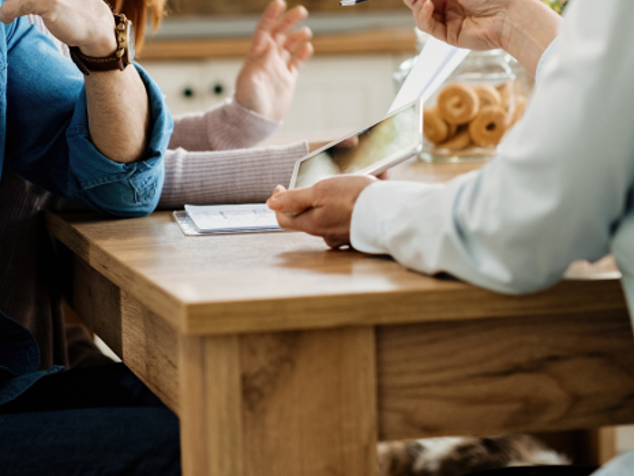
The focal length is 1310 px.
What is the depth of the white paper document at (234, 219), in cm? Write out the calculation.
Edge pixels: (177, 220), (275, 217)
True size ≈ 10.9 cm
Size in pixels = √((275 - 177)² + (220 - 217)²) = 98 px
Depth = focal length · true size / size in pixels = 1310 · 10.9 / 98 = 145.7 cm
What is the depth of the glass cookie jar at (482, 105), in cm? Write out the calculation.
Edge pixels: (514, 59), (426, 159)
True size ≈ 18.2 cm
Size in pixels = √((514 - 426)² + (159 - 59)²) = 133 px
Depth = focal length · true size / size in pixels = 1310 · 18.2 / 133 = 179.3 cm
